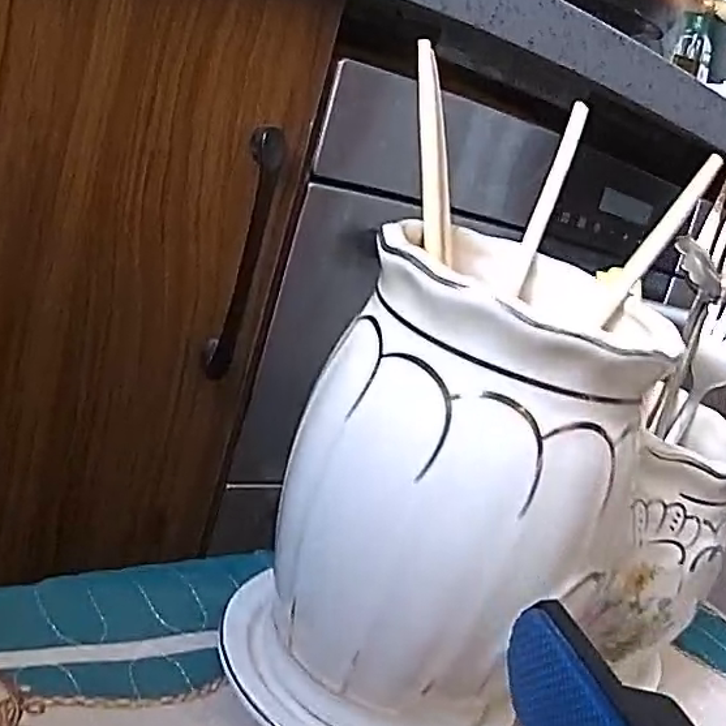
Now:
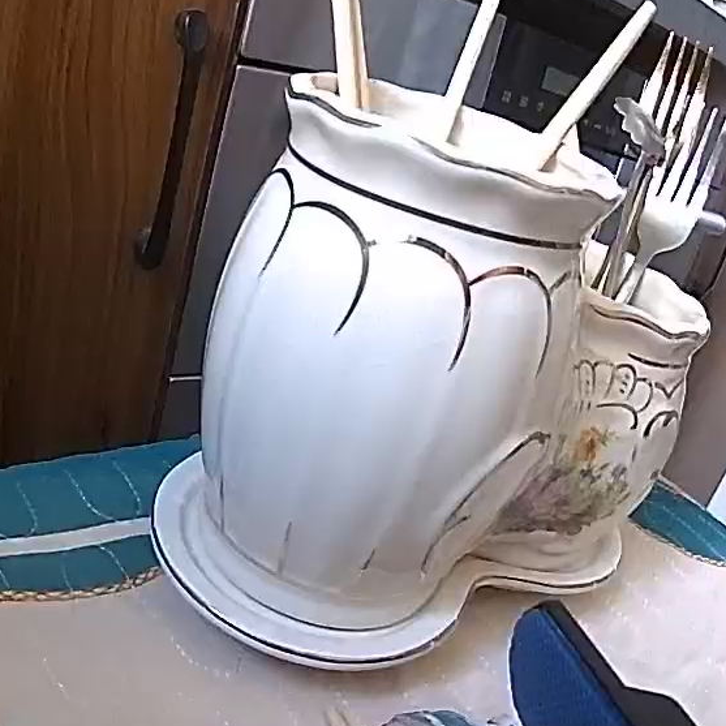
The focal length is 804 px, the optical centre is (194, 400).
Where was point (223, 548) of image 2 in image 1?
[288, 666]
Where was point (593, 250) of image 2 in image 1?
[652, 394]
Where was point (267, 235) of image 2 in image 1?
[354, 381]
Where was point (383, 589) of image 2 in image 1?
[440, 712]
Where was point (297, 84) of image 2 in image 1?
[387, 230]
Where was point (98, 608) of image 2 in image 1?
[164, 716]
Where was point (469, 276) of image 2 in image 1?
[543, 431]
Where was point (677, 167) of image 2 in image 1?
out of view
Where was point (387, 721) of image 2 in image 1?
out of view
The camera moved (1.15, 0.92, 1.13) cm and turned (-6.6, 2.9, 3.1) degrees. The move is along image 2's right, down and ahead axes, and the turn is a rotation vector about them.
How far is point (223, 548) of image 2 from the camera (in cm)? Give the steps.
Same point in image 1: (288, 666)
Lens distortion: too large to triangulate
Depth by eye ~ 22.4 cm
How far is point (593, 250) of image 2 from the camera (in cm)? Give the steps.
Same point in image 1: (652, 394)
Lens distortion: too large to triangulate
Depth by eye ~ 26.4 cm
